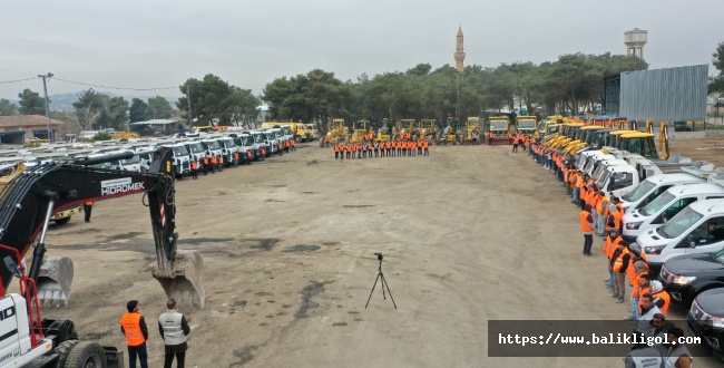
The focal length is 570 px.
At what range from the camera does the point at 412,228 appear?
18.0m

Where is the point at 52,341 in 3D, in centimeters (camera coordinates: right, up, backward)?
(-387, -198, -718)

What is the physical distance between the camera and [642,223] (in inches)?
546

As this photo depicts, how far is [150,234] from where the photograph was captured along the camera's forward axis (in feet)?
61.4

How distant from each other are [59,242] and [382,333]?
506 inches

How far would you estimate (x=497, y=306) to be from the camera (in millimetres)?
10852

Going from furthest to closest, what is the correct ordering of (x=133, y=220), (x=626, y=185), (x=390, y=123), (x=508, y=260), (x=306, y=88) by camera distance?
1. (x=306, y=88)
2. (x=390, y=123)
3. (x=133, y=220)
4. (x=626, y=185)
5. (x=508, y=260)

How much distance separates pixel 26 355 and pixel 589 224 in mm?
11855

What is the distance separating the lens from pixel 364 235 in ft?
56.0

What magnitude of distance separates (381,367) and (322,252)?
6.97m

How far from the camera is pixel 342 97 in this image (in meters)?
72.8

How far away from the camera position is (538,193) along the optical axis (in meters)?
23.9

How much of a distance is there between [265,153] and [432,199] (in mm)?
24265

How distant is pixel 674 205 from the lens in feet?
44.4

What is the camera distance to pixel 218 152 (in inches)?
1464

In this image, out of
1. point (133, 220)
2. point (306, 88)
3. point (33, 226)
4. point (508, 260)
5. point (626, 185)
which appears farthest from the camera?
point (306, 88)

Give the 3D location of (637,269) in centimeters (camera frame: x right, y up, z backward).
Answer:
(452, -140, -940)

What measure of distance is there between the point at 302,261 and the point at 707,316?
8.91 m

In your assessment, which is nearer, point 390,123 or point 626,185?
point 626,185

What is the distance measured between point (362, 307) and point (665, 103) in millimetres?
31287

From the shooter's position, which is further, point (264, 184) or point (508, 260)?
point (264, 184)

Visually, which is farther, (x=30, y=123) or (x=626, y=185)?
(x=30, y=123)

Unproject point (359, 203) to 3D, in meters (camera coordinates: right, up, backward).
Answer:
(-0.11, -0.78, -22.81)
